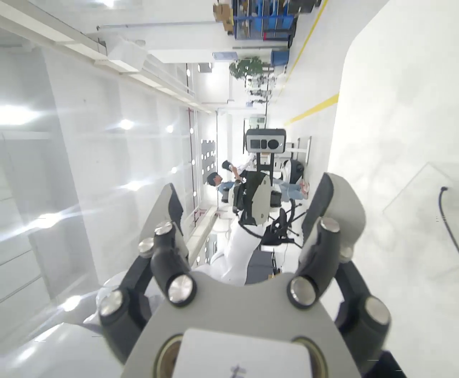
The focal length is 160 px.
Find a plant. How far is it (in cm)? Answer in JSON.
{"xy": [247, 67], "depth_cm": 519.0}
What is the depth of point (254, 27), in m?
4.13
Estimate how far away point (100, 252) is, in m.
3.86
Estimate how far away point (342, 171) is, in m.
0.42
